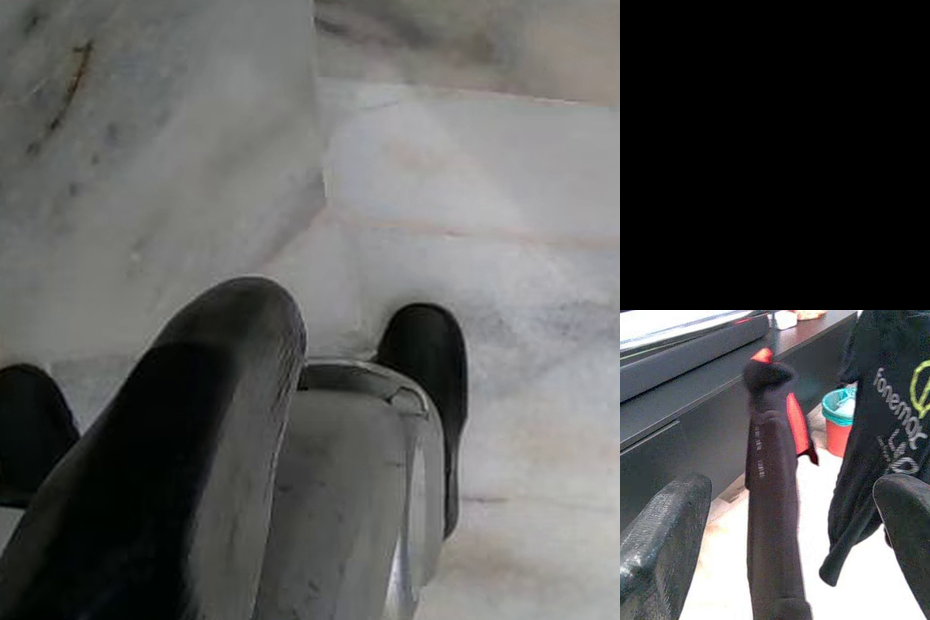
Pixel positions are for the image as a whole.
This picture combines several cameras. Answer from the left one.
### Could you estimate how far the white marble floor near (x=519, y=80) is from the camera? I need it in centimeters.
approximately 60.8 centimeters

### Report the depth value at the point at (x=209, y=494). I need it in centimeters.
approximately 6.4 centimeters

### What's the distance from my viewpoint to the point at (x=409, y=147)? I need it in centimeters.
approximately 62.0 centimeters

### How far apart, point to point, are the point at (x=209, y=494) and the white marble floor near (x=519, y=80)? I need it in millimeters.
approximately 609 millimeters

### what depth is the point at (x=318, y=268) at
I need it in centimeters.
approximately 63.1 centimeters

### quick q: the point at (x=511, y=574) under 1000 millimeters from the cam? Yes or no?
yes

